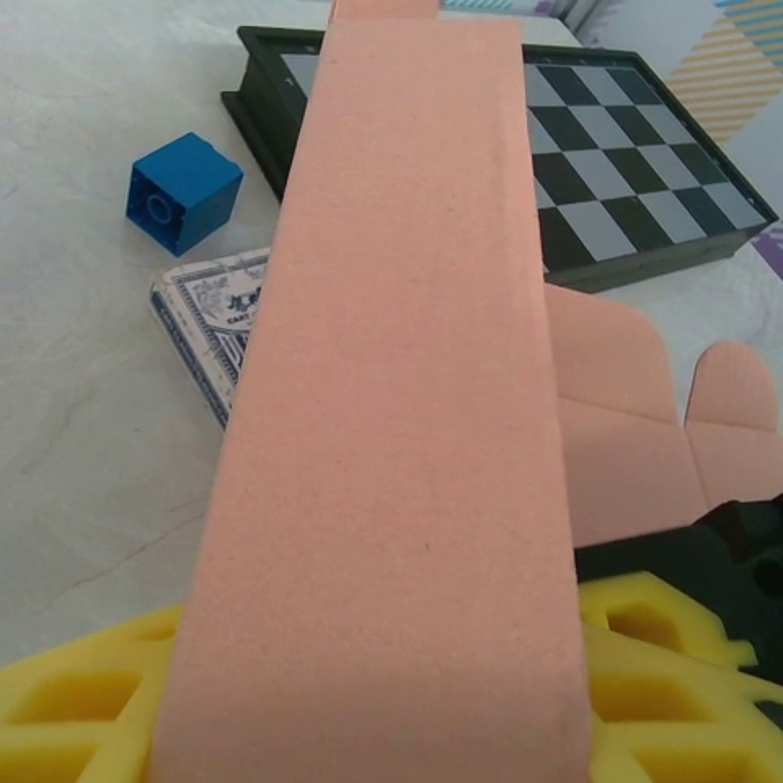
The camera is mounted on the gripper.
Operator: Which way, left or right, is the correct direction to pan the camera to centre the blue-white card pack?
Robot: Left.
Operator: If you stood in front of the camera looking at it, would the blue-white card pack be on your left?
Robot: No.
